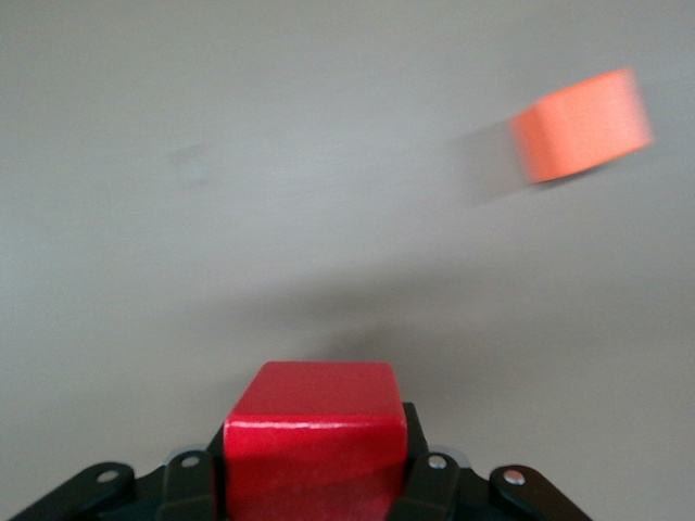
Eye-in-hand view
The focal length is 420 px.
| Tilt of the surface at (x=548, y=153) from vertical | 7 degrees |
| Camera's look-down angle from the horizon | 85 degrees |
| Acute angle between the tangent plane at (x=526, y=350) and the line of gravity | 90 degrees |
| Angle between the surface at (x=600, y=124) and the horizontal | 5 degrees |
